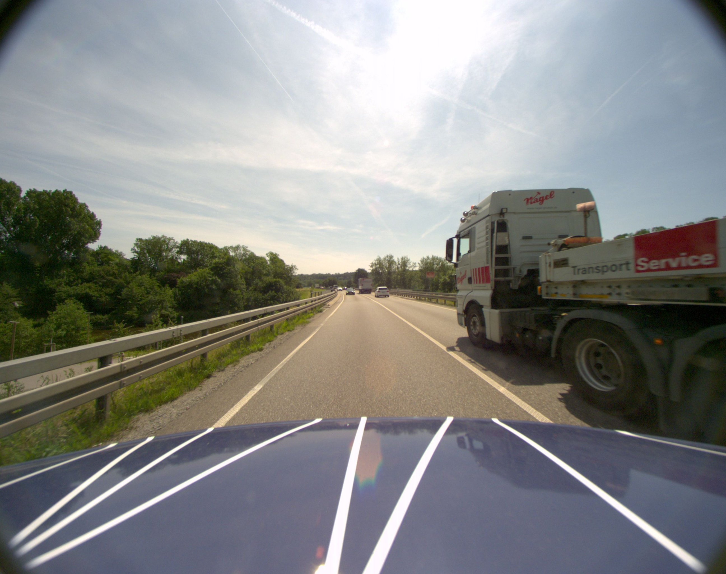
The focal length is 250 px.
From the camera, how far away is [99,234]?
243ft

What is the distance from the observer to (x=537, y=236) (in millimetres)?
3921

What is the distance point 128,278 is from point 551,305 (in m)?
96.5

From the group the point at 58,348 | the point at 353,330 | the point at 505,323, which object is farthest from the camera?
the point at 58,348

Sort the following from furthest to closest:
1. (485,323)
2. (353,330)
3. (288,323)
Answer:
(288,323), (353,330), (485,323)

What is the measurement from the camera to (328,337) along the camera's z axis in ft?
28.2

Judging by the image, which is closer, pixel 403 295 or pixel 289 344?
pixel 289 344

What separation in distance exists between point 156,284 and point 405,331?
9026 centimetres

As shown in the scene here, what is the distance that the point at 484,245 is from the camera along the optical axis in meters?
5.75

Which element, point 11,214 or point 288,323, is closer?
point 288,323

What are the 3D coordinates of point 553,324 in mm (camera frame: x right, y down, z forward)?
(2911, 531, 3928)

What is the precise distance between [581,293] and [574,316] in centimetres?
41

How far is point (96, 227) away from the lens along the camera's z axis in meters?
72.8

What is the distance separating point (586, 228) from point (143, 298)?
308 ft

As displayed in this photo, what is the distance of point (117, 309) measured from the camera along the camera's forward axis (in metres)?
66.5

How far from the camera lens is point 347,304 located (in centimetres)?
2423

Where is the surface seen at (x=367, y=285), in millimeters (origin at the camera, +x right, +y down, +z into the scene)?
(795, -1077, 60382)

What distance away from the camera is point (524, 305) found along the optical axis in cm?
423

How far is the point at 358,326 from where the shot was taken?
10.7m

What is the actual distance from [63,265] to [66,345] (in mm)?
64252

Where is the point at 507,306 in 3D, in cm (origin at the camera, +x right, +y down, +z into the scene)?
(261, 30, 465)

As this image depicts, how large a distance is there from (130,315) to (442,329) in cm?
8515

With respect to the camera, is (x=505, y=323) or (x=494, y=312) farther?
(x=494, y=312)
